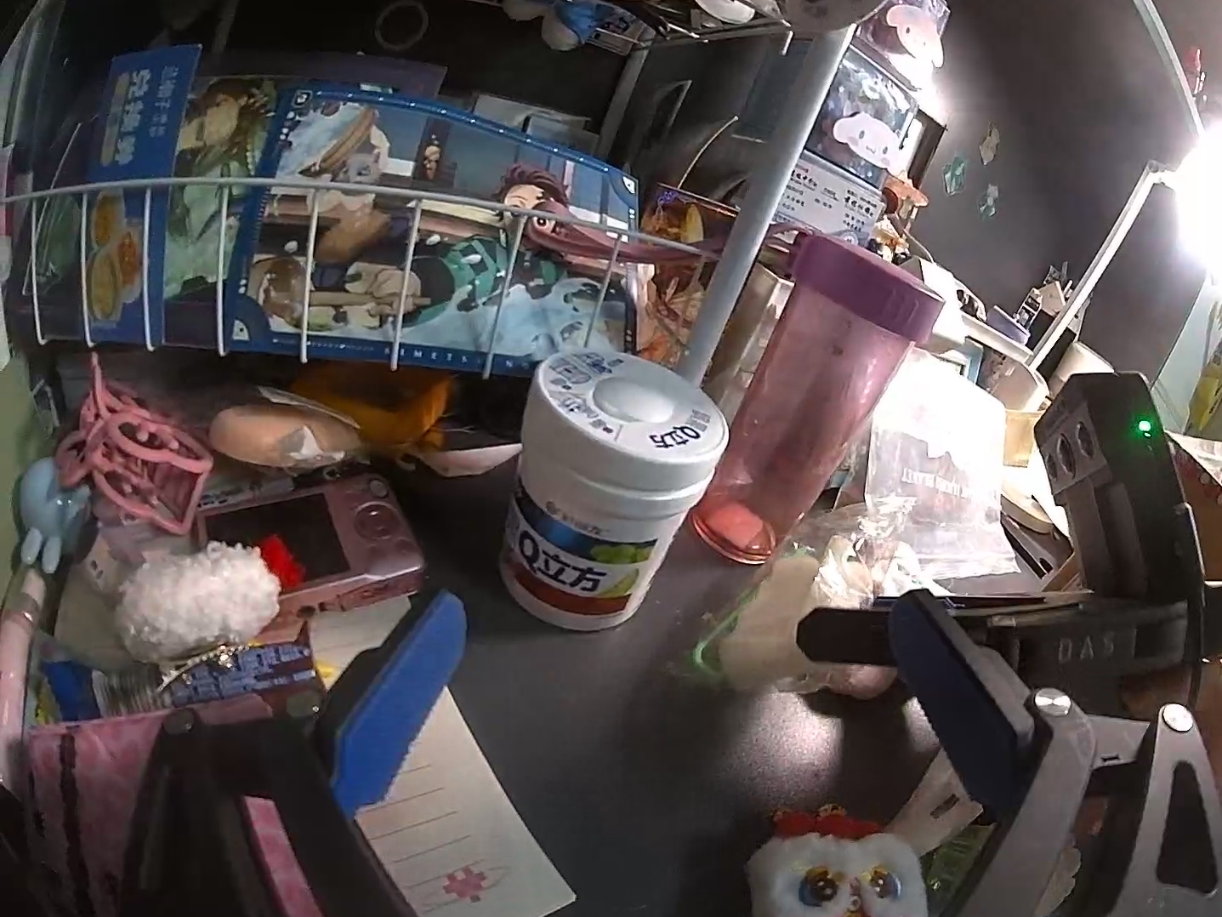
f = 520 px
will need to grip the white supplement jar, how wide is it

about 6.0 cm

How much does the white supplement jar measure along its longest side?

about 11.1 cm

